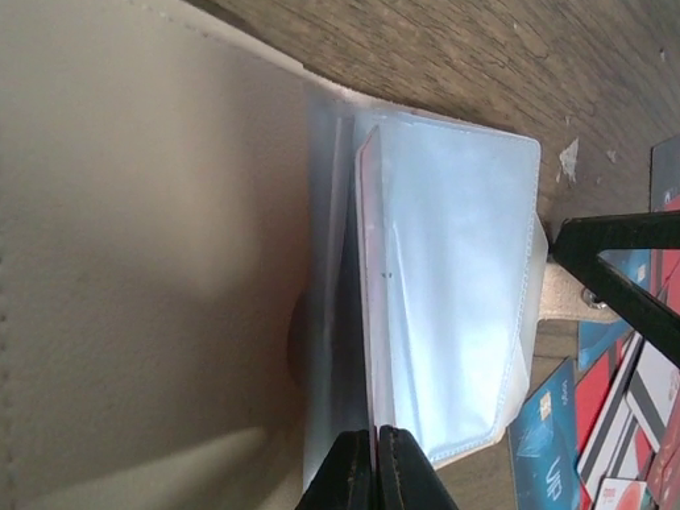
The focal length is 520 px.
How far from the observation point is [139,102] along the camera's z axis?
90 mm

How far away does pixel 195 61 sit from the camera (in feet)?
0.314

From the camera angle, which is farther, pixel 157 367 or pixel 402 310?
pixel 402 310

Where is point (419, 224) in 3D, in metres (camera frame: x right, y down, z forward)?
(0.020, -0.008, 0.131)

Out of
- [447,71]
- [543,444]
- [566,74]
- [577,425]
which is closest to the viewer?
[447,71]

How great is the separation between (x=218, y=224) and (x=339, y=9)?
0.056 m

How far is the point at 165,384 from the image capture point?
98 mm

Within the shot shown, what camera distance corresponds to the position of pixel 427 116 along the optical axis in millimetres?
135

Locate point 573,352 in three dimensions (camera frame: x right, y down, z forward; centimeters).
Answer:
(10.2, 4.3, 21.8)

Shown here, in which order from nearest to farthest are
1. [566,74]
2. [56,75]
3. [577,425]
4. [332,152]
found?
[56,75], [332,152], [566,74], [577,425]

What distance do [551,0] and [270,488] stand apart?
176 mm

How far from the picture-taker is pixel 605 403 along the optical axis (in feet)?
0.813

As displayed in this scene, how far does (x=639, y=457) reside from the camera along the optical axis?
29.5 centimetres

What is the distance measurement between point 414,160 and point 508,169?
0.041 metres

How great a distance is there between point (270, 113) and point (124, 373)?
0.057 metres

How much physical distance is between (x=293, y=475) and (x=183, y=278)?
5.6cm

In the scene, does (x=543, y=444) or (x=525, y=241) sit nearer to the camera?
(x=525, y=241)

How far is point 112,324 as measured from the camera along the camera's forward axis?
9.1cm

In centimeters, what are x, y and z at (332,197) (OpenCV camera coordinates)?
(-0.2, -1.3, 11.9)

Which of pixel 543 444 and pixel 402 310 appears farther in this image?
pixel 543 444

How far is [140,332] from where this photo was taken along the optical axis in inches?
3.71

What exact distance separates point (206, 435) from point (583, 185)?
0.577ft

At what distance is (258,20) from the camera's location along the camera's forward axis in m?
0.103
